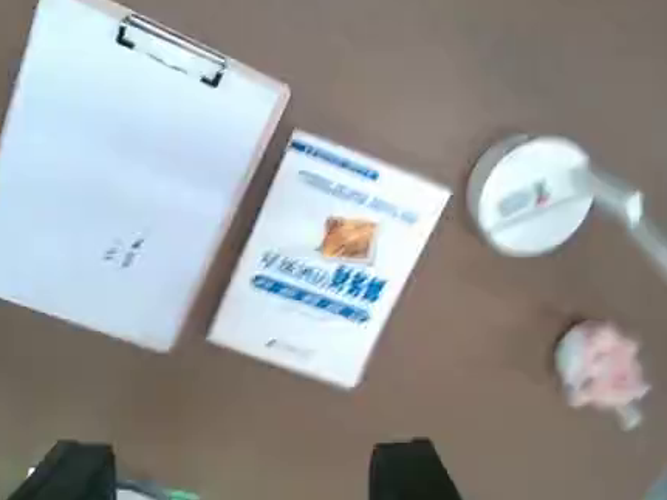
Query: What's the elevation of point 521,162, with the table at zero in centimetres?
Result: 3.4 centimeters
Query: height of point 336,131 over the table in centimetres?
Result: 0.0 centimeters
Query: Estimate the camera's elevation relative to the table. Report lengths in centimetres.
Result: 57.1 centimeters
